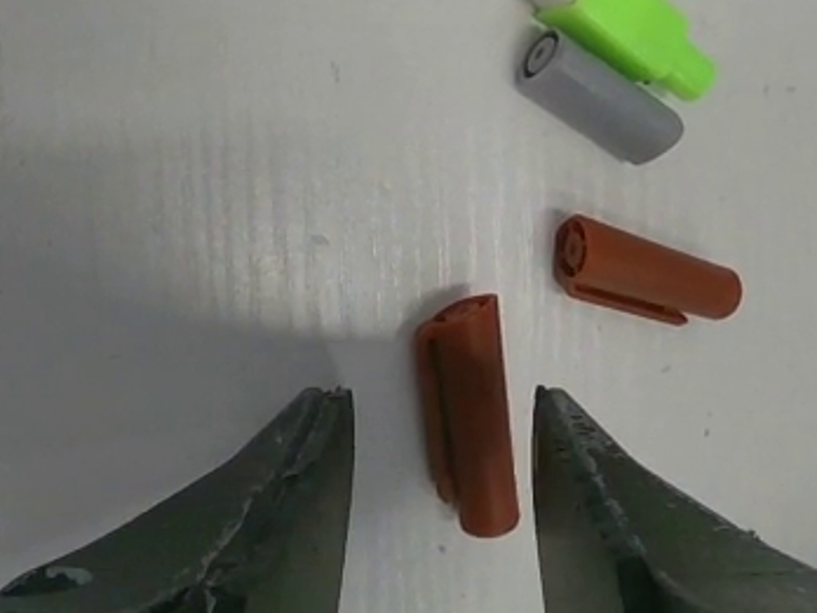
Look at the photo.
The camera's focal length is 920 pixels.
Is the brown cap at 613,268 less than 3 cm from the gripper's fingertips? No
